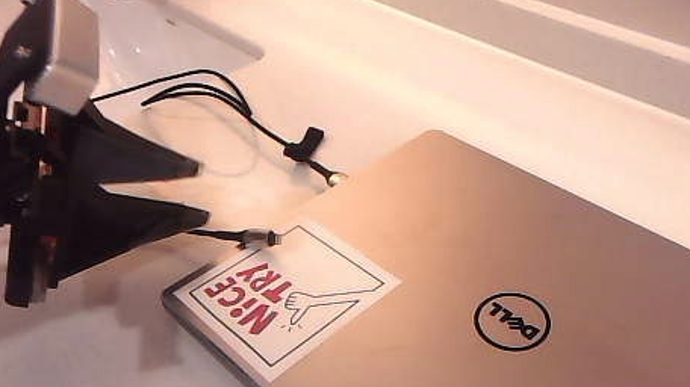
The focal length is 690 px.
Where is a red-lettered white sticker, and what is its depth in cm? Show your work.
Position in the image: (277, 300)
Opposite edges: (222, 336), (347, 243)
Apparent size = sqrt((347 - 222)^2 + (336 - 243)^2) = 156 px
Physical size ≈ 8.9 cm
Distance = focal length * physical size / apparent size = 690 * 8.9 / 156 = 39.4 cm
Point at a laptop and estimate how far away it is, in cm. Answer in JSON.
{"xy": [587, 384], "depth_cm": 33.1}
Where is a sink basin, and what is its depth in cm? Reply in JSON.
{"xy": [150, 37], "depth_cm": 70.0}
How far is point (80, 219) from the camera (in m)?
0.358
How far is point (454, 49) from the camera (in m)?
0.662
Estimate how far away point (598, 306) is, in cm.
37.1
